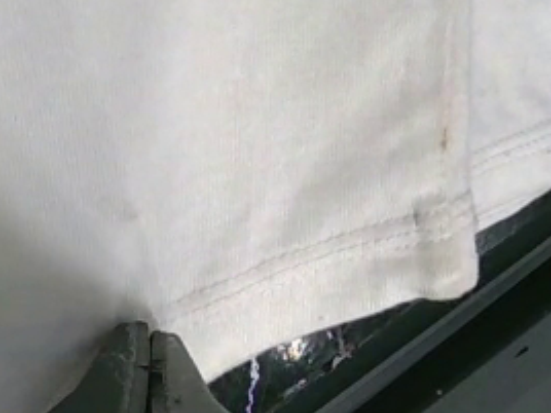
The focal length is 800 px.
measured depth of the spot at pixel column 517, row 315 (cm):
25
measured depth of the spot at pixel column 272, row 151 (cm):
14
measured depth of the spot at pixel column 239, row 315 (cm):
15
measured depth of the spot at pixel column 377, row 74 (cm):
15
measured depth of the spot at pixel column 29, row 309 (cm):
13
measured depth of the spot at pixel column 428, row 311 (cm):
22
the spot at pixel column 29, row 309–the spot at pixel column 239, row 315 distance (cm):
4
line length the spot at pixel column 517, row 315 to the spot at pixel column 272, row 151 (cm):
14
